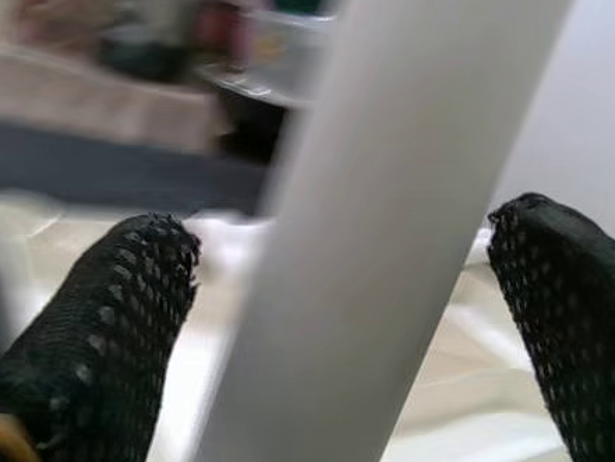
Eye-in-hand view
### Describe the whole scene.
Two black gripper fingers with a dotted texture reach in from the lower left and the right, with a wide, pale grey post-like object slanting between them. Behind it are creased, cream-coloured material, a dark band and some blurry items at the upper left. The upper right is a plain pale surface.

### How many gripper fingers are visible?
Two gripper fingers are visible.

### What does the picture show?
A smooth pale grey post-like object runs diagonally between two black, dotted gripper fingers, with a blurry background behind it.

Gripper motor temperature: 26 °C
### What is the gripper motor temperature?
The gripper motor temperature is 26 °C.

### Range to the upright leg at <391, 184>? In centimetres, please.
around 8.3 cm

